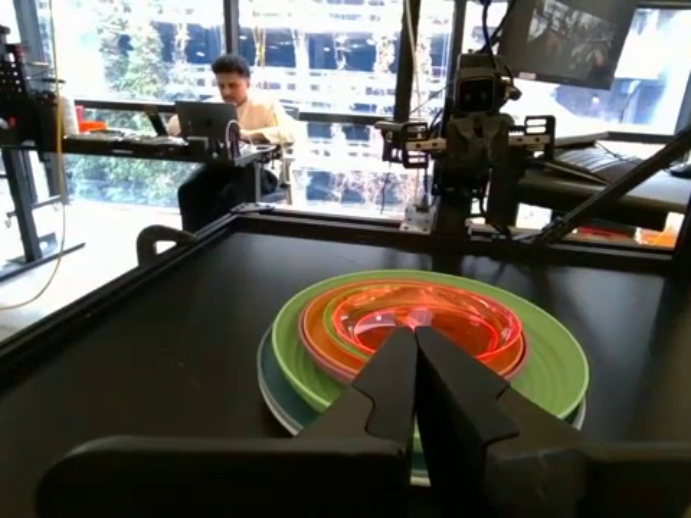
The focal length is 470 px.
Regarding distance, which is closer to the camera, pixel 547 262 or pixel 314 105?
pixel 547 262

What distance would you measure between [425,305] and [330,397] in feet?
0.54

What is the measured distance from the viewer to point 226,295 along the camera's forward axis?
0.56 meters

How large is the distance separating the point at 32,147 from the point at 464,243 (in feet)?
7.08

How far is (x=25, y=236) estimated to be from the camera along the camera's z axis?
9.001 feet

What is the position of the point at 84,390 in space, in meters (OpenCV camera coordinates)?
(-0.212, 0.107, 0.385)

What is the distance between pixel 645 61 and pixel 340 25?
2.05m

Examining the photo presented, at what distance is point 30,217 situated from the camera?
2729mm

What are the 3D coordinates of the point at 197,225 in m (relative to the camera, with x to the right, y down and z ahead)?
(-0.821, -0.189, 2.645)

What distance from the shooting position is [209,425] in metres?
0.35

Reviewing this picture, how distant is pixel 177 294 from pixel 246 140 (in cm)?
190.7

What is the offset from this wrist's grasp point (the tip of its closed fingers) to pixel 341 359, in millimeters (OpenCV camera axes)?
(-18, 57, 249)

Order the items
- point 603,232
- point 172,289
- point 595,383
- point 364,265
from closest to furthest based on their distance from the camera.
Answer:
point 595,383 → point 172,289 → point 364,265 → point 603,232

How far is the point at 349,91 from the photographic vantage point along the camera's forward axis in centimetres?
329.6

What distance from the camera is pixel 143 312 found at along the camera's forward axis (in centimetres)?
51.1

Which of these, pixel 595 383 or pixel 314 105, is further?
pixel 314 105

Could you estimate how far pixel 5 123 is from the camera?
2058 mm

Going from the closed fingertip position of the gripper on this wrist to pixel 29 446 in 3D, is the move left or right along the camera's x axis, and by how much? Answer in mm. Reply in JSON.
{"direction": "left", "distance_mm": 232}

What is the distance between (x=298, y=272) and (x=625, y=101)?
10.904ft

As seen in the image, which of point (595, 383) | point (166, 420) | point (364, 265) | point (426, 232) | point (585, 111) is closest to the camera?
point (166, 420)

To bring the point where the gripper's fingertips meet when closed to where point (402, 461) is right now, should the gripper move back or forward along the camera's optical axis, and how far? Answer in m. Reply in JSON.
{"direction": "back", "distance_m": 0.073}

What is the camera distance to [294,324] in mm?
414

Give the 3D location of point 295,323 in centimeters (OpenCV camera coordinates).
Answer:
(-4.3, 5.7, 41.6)

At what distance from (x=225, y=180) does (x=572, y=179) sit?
1.89 metres

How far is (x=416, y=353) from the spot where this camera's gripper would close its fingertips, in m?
0.02

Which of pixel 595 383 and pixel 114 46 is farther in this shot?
pixel 114 46

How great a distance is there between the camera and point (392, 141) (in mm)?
1278
